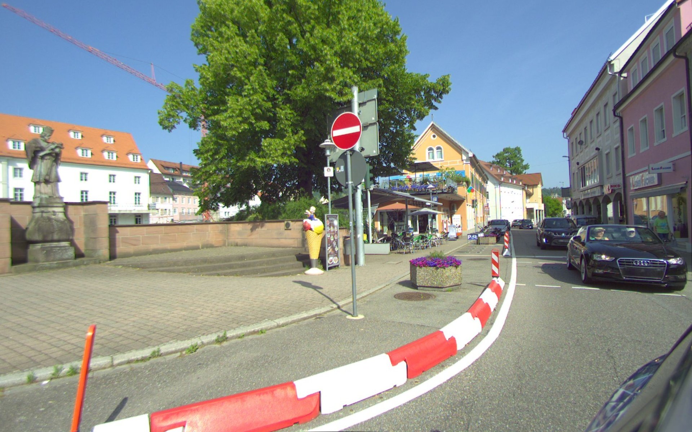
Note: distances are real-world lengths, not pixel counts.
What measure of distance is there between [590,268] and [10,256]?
13545 mm

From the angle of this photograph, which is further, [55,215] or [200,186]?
[200,186]

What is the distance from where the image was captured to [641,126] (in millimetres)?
18859

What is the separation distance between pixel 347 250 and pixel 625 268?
723 centimetres

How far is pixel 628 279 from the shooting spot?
740cm

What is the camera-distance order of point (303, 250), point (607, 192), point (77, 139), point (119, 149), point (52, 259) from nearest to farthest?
point (52, 259), point (303, 250), point (607, 192), point (77, 139), point (119, 149)

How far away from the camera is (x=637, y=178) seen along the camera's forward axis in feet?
64.2

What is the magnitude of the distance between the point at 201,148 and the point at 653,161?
19097mm

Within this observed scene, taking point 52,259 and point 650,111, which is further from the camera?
point 650,111

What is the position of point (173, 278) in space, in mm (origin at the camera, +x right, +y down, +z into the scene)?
(-3932, 1493, 8391)

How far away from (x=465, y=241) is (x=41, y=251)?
927 inches

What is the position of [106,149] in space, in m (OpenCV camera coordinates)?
(-37.81, -9.67, 57.65)

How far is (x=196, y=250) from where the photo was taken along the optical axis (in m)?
12.6

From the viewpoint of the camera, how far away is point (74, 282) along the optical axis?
7259mm

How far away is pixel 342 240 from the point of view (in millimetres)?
12054

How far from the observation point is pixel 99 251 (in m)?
9.66

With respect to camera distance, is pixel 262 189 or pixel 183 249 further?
pixel 262 189

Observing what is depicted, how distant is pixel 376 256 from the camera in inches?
634

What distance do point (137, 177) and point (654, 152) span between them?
6583 cm

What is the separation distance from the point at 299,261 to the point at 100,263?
5.27 metres

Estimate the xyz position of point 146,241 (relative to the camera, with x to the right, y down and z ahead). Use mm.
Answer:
(-6261, 910, 11504)

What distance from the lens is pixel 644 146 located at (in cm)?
1858

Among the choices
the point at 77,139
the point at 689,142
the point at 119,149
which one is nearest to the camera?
the point at 689,142
